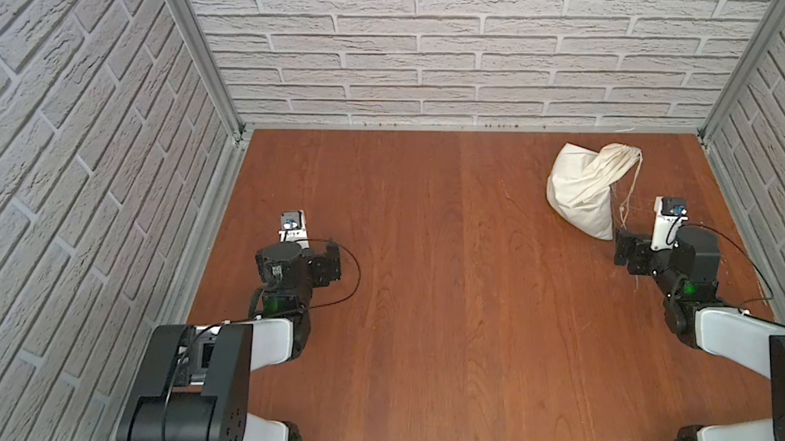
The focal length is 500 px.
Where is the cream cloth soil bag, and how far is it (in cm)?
(579, 187), 96.1 cm
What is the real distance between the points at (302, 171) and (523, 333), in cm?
60.3
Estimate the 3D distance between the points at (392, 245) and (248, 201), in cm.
34.2
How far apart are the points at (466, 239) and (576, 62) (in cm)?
47.2
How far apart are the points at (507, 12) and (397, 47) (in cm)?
24.6
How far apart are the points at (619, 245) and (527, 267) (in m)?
0.203
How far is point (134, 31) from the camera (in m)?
0.870
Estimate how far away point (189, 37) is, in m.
1.033
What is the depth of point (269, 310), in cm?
73.2
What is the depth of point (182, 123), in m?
1.031
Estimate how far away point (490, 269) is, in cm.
98.8
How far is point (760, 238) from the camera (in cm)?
107.4
